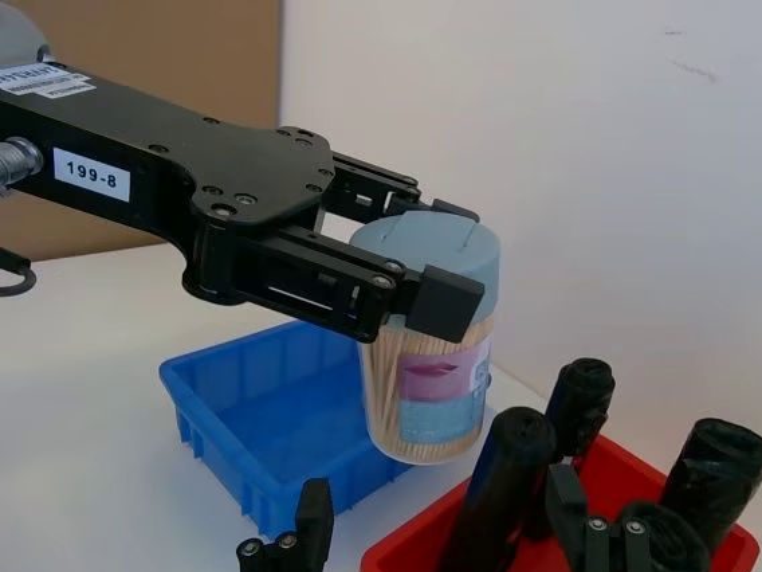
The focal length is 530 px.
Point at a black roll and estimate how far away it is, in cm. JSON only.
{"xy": [517, 453], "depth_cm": 28.1}
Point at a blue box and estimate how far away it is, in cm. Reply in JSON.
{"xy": [270, 402], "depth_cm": 51.3}
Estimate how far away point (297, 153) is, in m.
0.173
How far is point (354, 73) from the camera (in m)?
0.675
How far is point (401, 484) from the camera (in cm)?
45.7
